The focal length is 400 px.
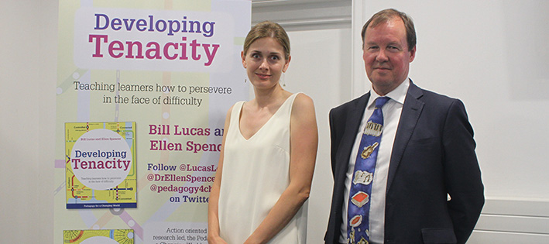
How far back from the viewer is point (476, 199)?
1.31 m

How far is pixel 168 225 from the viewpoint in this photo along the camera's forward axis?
1.93 m

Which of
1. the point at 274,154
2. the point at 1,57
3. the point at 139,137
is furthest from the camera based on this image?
the point at 1,57

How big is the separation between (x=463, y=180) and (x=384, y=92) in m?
0.40

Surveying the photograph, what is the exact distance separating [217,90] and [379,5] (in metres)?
1.05

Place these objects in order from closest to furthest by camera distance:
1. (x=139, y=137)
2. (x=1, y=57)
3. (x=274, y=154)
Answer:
(x=274, y=154), (x=139, y=137), (x=1, y=57)

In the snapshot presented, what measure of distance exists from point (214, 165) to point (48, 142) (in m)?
1.41

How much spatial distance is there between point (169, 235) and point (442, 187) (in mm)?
1265

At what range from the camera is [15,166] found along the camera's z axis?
251 cm

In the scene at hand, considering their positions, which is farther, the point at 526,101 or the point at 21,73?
the point at 21,73

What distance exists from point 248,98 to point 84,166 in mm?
849

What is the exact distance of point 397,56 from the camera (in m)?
1.36

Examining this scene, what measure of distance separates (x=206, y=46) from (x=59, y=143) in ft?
2.78

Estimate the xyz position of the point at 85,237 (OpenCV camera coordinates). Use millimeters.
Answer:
(-909, 555, 1918)

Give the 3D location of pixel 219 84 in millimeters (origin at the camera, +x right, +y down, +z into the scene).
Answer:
(-269, -185, 1948)

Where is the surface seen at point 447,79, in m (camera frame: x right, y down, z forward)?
(0.94, -0.23, 2.17)

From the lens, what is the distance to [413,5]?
7.29ft

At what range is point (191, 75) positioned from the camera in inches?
76.4

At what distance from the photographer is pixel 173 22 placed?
193 cm

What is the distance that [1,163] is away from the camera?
2.40 meters

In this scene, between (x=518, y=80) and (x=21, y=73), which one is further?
(x=21, y=73)

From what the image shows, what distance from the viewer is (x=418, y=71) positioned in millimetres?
2203
